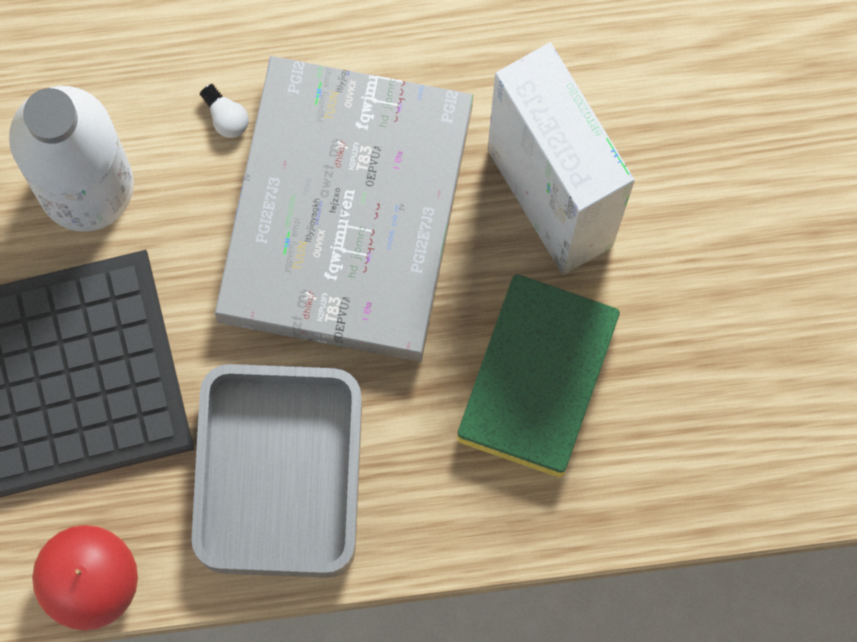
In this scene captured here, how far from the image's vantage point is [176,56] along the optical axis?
176.4 centimetres

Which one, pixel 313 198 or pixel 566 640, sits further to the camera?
pixel 566 640

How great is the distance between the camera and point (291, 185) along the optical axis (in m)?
1.715

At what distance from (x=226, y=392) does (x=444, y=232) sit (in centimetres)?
17.0

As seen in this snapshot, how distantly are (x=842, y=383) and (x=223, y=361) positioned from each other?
389mm

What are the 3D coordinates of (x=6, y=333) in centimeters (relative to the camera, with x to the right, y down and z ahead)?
(-26.3, 0.8, 171.3)

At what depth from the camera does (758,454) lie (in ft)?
5.636

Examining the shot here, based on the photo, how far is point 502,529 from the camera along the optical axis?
1708mm

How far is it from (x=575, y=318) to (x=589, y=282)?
41mm

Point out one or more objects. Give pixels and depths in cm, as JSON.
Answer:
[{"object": "bottle", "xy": [71, 158], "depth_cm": 160.6}, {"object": "bulb", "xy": [225, 113], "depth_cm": 173.5}]

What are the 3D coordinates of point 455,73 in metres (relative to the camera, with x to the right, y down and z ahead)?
(0.018, -0.159, 1.763)

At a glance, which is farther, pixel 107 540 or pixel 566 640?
pixel 566 640

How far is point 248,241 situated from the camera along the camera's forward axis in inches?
67.25

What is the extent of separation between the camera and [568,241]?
1650 mm

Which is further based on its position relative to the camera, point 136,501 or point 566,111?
point 136,501

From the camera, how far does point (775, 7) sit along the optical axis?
177.2 cm

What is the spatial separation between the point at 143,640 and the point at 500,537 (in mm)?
820

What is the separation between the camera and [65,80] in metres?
1.761
